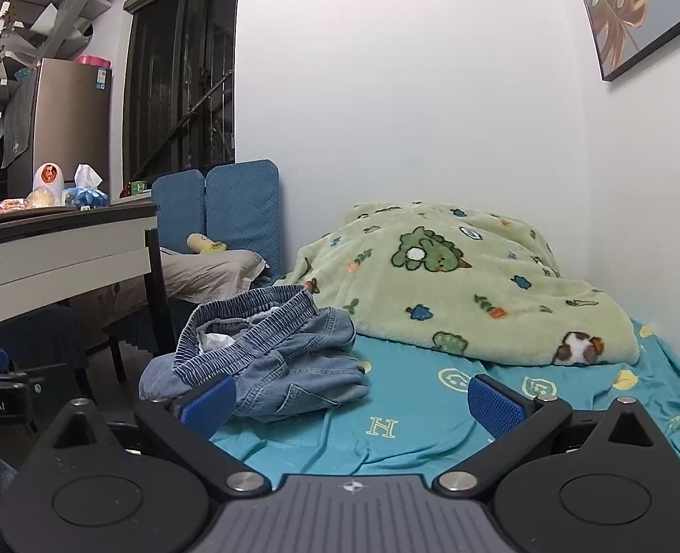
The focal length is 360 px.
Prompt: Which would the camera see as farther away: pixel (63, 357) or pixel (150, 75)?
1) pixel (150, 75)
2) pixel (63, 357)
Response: 1

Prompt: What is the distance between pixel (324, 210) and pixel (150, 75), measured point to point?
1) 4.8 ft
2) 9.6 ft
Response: 1

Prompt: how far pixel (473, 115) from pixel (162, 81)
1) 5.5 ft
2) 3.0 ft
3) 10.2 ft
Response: 1

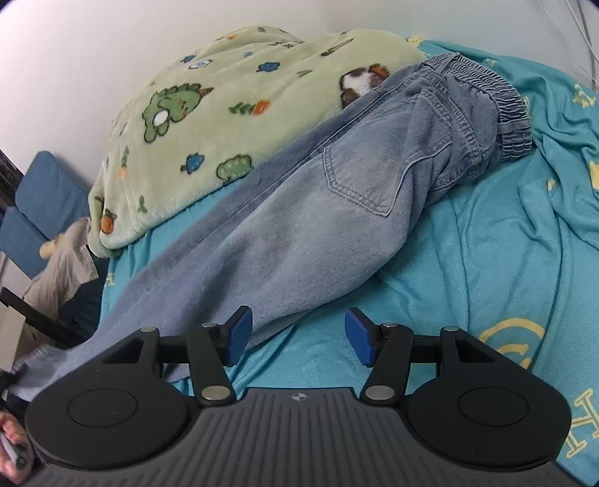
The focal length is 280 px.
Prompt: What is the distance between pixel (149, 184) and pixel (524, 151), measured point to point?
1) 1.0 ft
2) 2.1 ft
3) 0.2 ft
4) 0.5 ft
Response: 2

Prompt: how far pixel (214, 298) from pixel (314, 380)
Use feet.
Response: 0.4 ft.

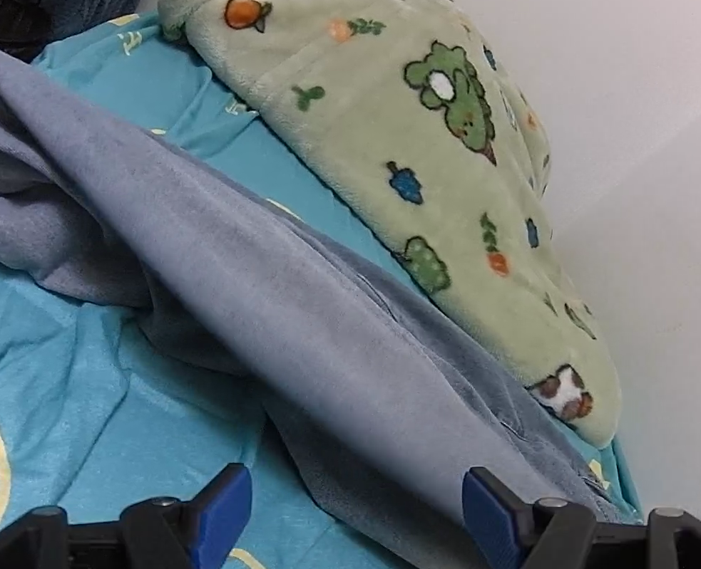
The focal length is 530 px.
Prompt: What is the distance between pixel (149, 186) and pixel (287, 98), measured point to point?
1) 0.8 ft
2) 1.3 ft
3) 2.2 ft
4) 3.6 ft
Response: 2

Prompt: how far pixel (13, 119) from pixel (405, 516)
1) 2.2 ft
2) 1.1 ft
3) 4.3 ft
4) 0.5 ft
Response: 2

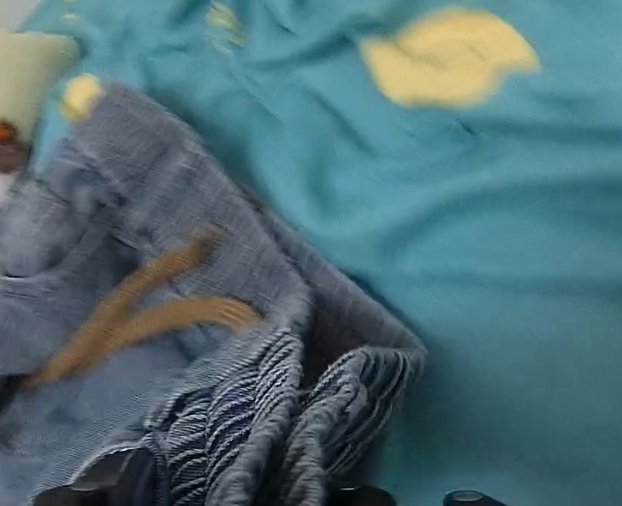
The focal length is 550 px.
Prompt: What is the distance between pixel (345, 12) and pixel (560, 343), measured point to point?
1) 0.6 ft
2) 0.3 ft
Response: 1

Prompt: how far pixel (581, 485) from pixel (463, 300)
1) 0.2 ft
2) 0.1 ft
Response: 1

